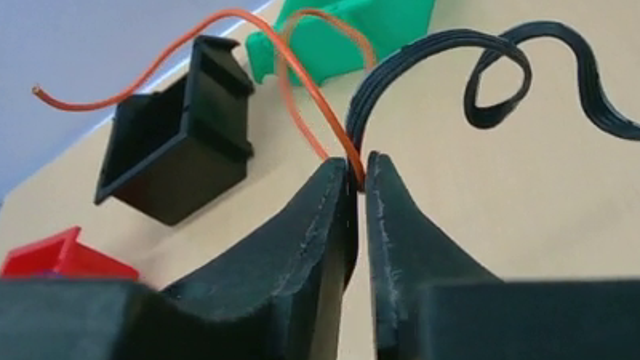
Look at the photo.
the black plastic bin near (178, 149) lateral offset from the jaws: left: 160 millimeters
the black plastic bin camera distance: 521 millimeters
